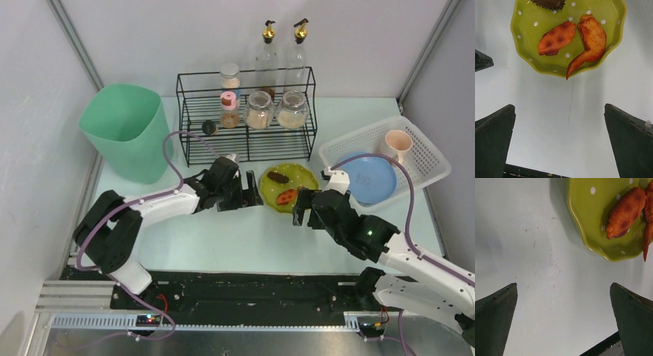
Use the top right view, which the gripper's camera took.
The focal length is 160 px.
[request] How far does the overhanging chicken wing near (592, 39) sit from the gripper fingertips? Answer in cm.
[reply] 14.5 cm.
